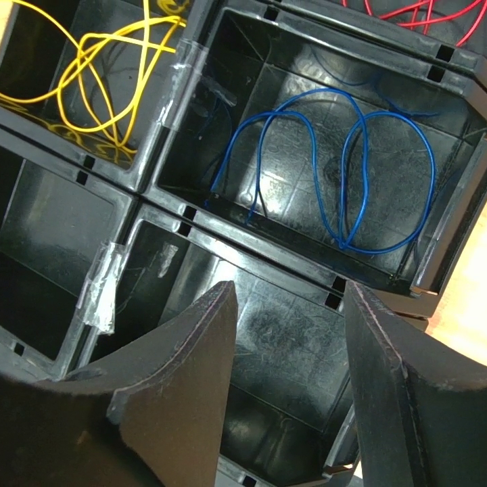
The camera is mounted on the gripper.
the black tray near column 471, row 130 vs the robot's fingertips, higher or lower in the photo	Higher.
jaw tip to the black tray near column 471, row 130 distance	168mm.
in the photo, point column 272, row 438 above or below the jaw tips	Below.
